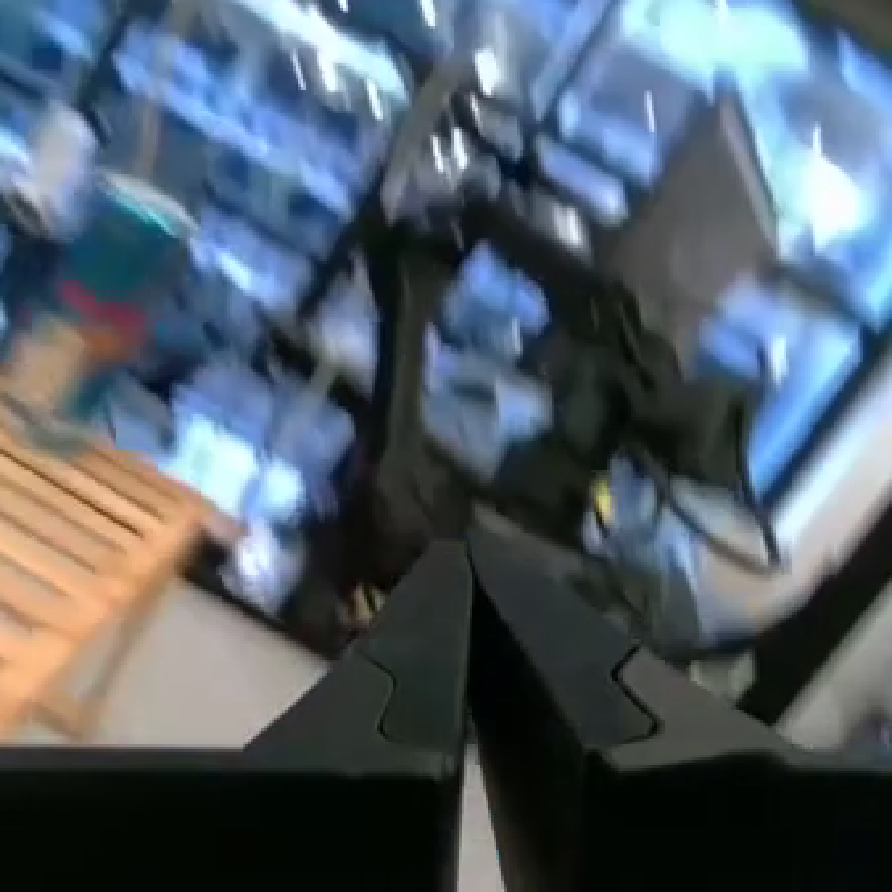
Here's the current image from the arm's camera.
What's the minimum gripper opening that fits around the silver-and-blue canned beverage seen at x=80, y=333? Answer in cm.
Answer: 5.1
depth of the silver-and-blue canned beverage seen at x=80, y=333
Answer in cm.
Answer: 40.5
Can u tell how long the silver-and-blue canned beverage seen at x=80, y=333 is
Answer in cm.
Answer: 13.3
